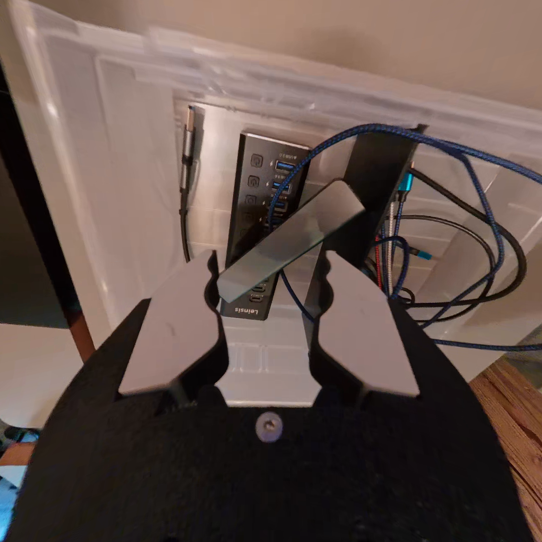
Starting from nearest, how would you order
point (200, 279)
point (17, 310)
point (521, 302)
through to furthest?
point (200, 279) < point (17, 310) < point (521, 302)

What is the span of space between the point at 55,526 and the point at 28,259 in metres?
0.264

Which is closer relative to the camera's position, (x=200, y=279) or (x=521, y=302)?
(x=200, y=279)

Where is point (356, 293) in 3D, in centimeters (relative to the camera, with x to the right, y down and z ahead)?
(3.5, 0.9, 9.2)

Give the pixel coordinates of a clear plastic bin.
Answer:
(123,181)

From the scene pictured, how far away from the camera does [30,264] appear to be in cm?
21.5

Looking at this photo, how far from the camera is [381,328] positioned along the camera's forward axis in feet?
0.253

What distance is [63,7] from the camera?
0.128 metres

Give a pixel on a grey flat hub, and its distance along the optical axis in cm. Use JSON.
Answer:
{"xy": [290, 237], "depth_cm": 16.0}

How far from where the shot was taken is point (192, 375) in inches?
2.54

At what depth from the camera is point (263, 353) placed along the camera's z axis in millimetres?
222

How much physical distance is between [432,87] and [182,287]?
0.211 m

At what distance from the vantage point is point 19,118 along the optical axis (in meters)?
0.158

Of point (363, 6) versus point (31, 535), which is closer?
point (31, 535)

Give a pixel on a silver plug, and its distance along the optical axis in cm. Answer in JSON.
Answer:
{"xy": [190, 123], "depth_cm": 15.3}

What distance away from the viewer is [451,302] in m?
0.190

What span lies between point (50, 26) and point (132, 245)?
0.166 metres

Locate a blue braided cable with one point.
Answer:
(457, 146)

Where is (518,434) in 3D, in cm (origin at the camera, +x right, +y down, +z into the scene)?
(61.3, 40.4, 56.3)

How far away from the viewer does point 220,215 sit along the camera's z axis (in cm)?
20.1

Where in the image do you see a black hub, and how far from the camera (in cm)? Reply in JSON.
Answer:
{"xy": [258, 211], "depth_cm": 17.4}

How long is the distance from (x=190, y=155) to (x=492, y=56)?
214 millimetres
